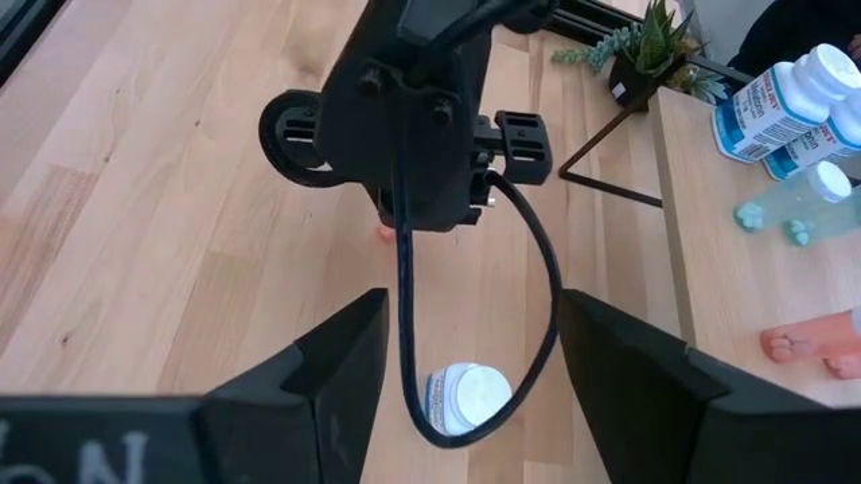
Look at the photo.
**Should the camera pan left to bring the white bottle seen at (782, 105) to the centre of the shot?**
no

**If a vertical line through the gripper splits the frame and I delete the piece holding the white cap seen at (829, 180), is it the left or right piece that gets deleted?**
right

